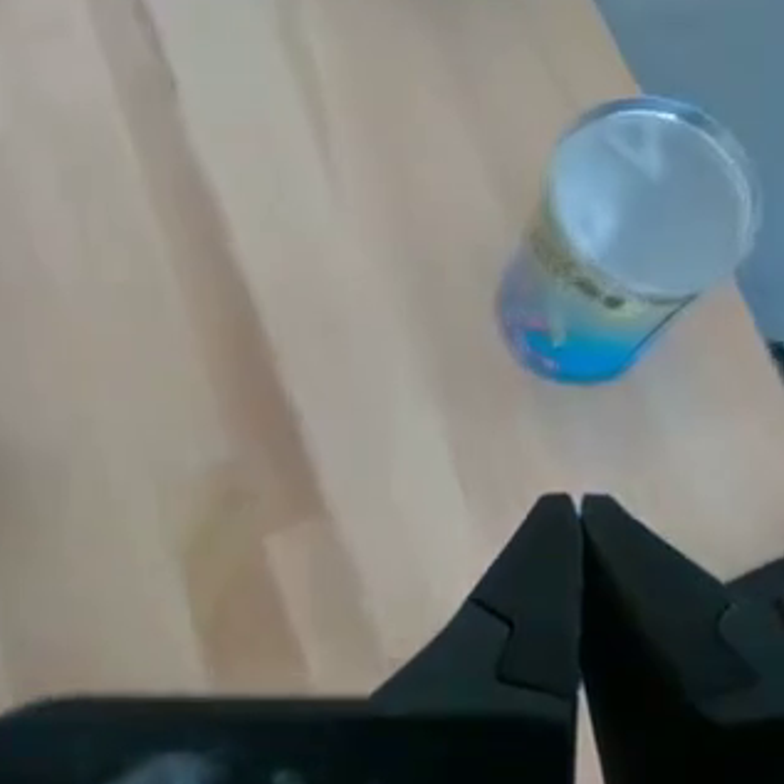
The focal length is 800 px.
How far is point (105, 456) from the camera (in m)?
0.440
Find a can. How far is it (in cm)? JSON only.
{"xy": [649, 211], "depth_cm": 25.4}
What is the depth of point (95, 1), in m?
0.510
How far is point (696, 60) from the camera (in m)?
1.574
